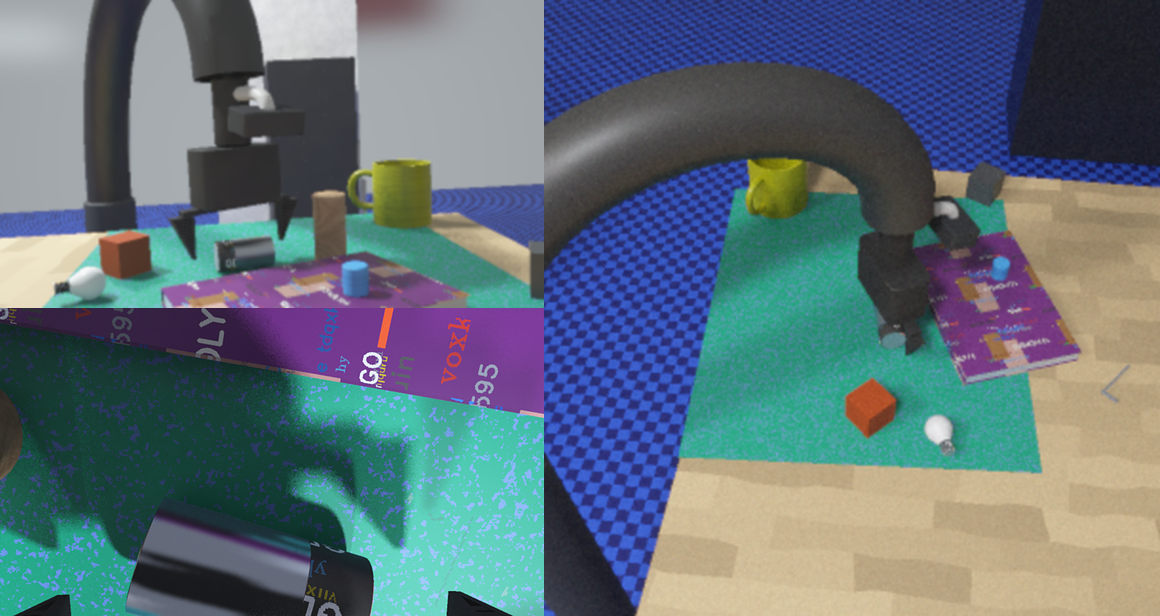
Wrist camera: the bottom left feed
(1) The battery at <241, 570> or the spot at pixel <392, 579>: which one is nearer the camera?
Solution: The battery at <241, 570>.
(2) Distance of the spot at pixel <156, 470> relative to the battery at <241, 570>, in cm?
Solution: 4.5 centimeters.
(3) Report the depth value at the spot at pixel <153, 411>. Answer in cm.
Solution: 14.5 centimeters.
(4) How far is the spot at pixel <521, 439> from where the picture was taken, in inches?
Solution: 5.8 inches.
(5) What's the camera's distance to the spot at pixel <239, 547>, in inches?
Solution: 5.0 inches.
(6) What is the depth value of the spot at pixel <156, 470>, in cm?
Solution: 14.8 centimeters.
